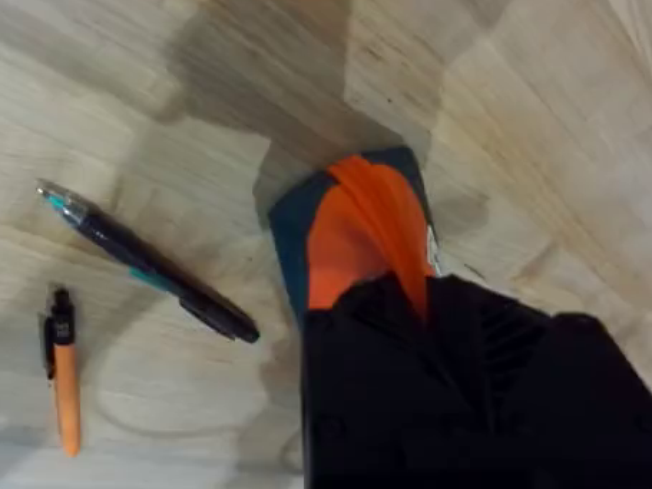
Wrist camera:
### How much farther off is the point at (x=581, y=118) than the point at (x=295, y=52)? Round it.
8 cm.

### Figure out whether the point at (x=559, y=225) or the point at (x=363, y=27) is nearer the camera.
The point at (x=363, y=27) is closest.

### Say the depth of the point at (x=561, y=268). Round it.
I'd say 37 cm.

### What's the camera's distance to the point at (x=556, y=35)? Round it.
Its depth is about 24 cm.

